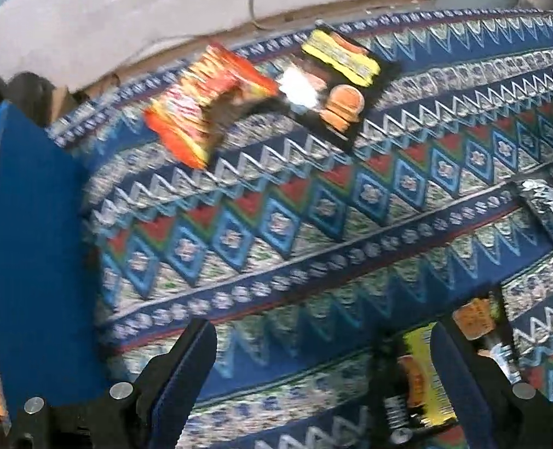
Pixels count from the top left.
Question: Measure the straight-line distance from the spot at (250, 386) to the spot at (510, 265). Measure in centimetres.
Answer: Around 21.5 centimetres, point to point.

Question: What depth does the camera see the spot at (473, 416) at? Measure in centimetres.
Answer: Around 6.5 centimetres.

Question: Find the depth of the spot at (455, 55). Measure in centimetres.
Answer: 27.8 centimetres from the camera.

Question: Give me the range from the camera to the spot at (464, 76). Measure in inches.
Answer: Looks like 10.8 inches.

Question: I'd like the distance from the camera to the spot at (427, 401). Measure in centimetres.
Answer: About 16.1 centimetres.

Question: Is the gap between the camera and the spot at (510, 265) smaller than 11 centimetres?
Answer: No

